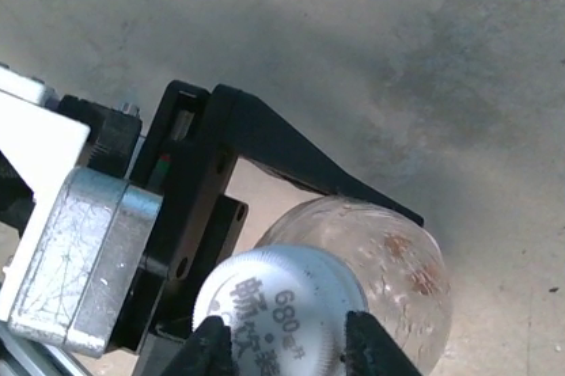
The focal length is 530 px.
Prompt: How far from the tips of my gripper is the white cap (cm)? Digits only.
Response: 0.4

